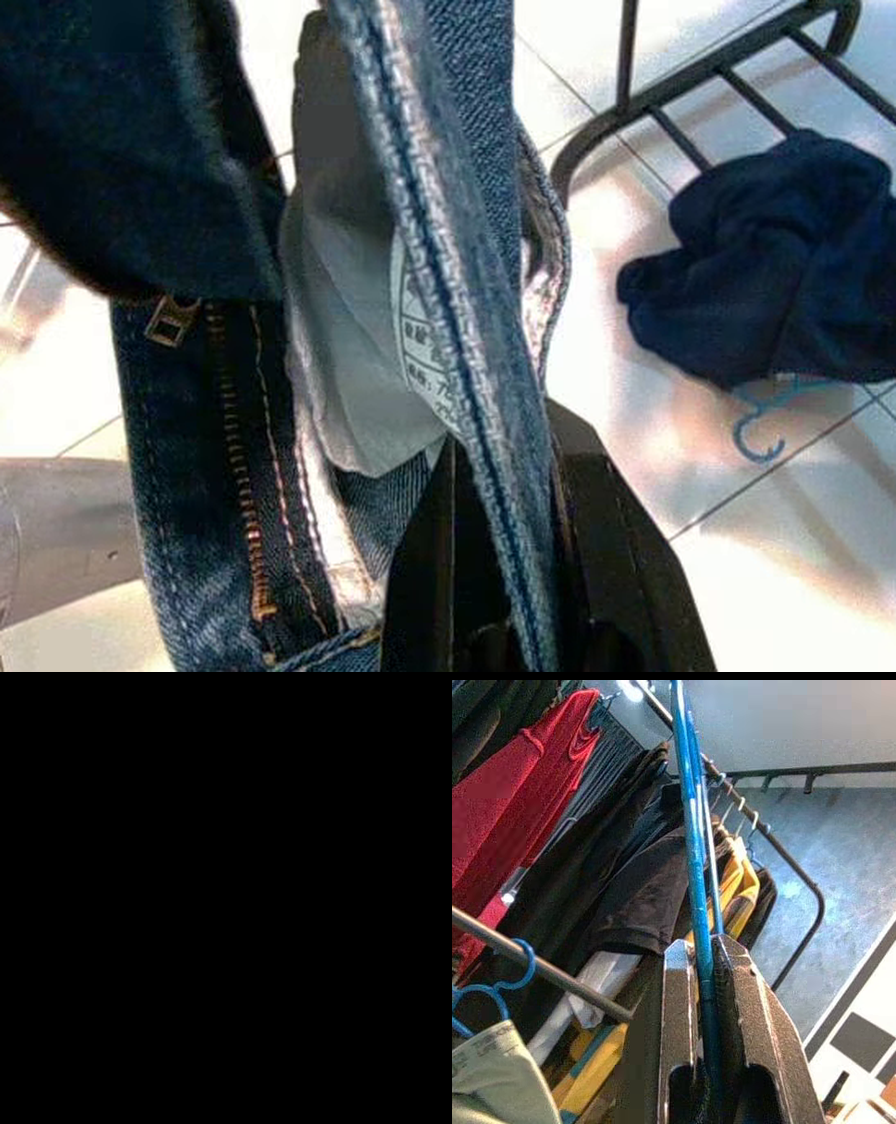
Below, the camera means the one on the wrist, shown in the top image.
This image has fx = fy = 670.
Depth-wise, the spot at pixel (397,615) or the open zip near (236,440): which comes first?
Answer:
spot at pixel (397,615)
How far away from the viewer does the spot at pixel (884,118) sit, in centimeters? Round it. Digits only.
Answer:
77
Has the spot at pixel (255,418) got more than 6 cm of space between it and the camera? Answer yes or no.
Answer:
Yes.
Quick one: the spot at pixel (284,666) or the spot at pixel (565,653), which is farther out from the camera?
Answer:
spot at pixel (284,666)
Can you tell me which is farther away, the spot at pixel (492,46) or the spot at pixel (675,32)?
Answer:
spot at pixel (675,32)
